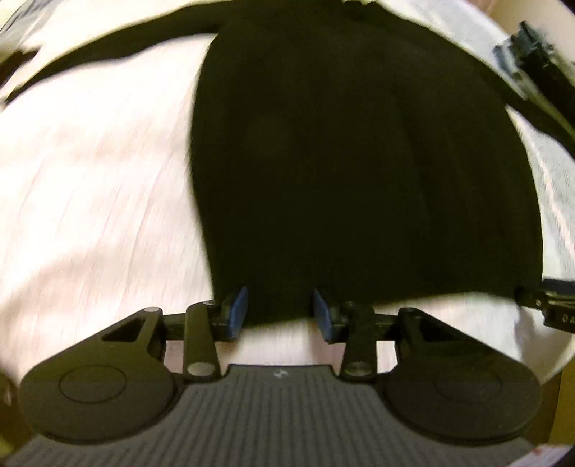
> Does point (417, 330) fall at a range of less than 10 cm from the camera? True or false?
true
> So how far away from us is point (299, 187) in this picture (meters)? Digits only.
0.177
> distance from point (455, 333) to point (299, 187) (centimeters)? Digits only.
13.1
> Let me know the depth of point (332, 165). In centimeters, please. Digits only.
18.5
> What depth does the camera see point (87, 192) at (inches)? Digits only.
6.4
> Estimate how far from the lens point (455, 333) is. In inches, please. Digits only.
3.0
